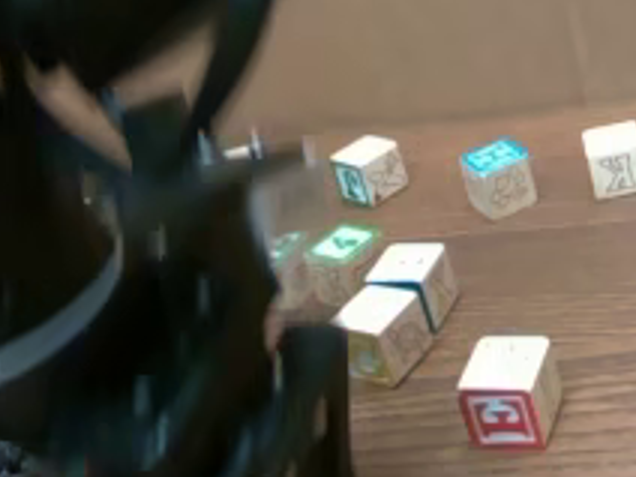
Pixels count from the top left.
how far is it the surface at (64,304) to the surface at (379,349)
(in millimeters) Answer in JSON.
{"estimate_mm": 202}
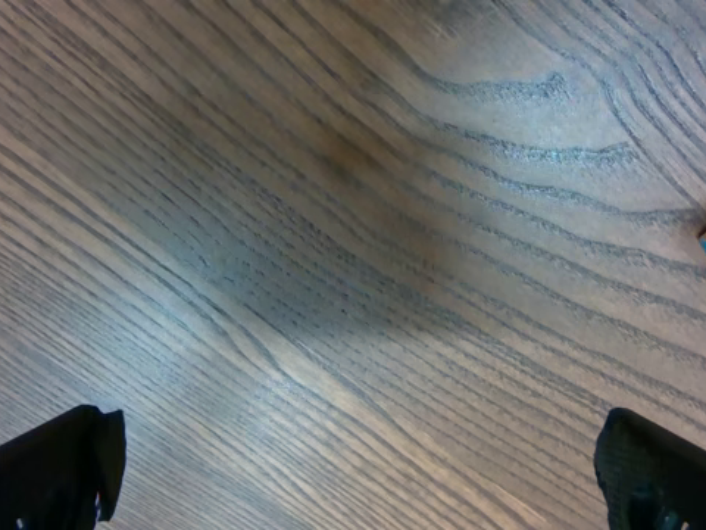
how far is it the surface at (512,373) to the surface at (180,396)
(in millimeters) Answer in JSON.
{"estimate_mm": 127}
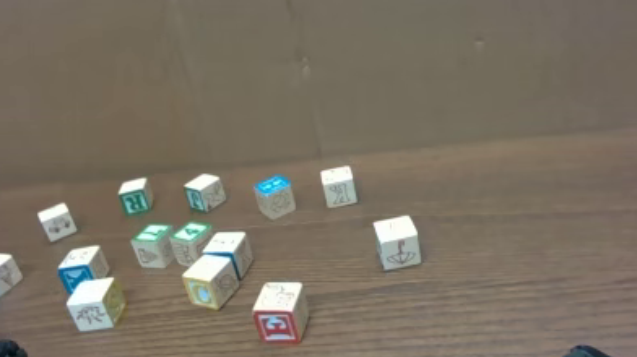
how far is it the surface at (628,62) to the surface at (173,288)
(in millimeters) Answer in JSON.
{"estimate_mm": 502}
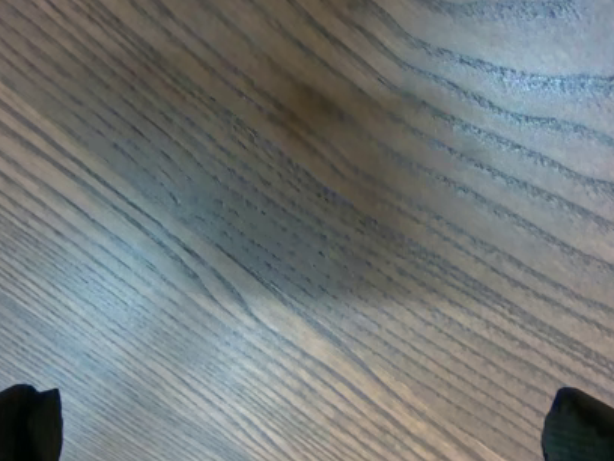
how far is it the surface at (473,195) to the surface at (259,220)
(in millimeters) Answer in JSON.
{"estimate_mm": 68}
